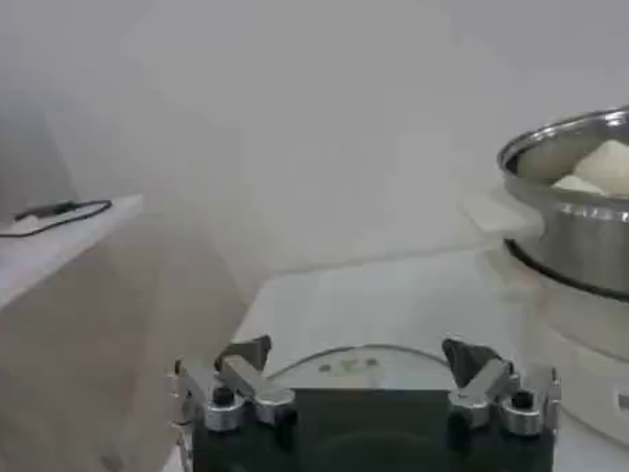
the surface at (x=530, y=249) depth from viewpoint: 356 mm.
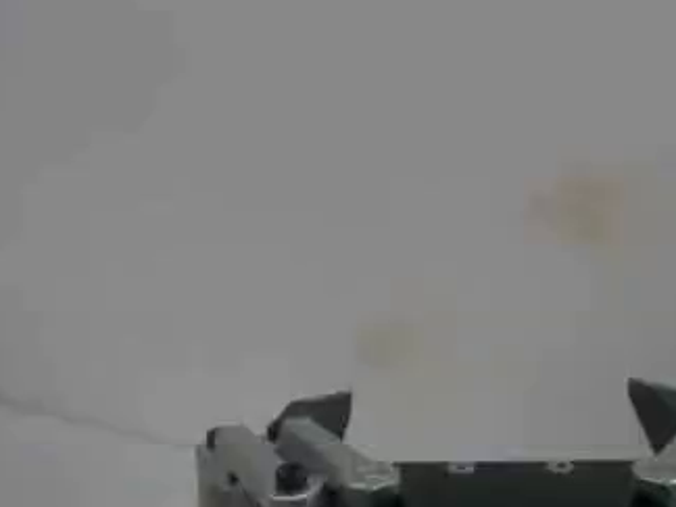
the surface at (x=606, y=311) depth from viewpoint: 639 mm.
